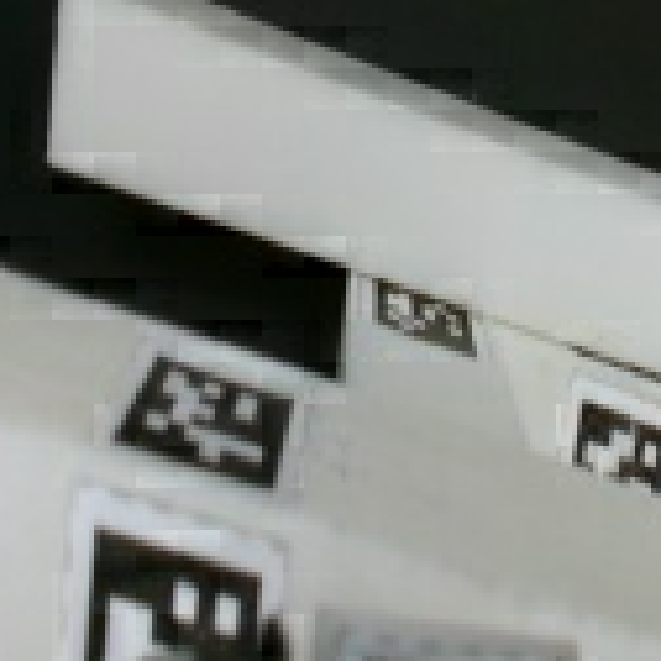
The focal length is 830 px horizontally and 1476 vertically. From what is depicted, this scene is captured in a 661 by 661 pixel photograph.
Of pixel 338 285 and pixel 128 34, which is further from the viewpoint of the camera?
pixel 338 285

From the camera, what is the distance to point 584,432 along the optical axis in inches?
6.84

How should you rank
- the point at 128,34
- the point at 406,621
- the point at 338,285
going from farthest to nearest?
the point at 338,285, the point at 128,34, the point at 406,621

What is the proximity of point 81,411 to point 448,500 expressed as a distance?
4.9cm

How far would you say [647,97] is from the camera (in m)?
0.187

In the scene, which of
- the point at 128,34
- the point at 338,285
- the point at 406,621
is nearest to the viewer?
the point at 406,621

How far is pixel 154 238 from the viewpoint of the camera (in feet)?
0.646

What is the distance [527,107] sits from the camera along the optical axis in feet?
0.619

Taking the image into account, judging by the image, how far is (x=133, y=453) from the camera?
109 millimetres

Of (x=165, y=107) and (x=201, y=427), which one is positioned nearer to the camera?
(x=201, y=427)

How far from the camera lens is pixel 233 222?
0.559ft

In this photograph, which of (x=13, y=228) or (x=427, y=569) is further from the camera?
(x=13, y=228)

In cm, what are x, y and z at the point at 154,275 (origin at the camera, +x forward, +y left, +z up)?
(19.8, 4.0, 0.7)

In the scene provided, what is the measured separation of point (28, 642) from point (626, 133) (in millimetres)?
141

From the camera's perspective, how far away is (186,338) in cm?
13.3

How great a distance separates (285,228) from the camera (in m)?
0.170

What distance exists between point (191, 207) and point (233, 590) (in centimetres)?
7.2

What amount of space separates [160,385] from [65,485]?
0.056 ft

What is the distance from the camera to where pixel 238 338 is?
20.0 cm

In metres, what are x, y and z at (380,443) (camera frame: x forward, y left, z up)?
(0.122, -0.007, -0.009)

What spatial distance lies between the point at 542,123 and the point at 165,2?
85 mm

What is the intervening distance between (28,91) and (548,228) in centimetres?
11.5

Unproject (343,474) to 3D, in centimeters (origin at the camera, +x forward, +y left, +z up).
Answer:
(11.5, -0.2, -1.1)
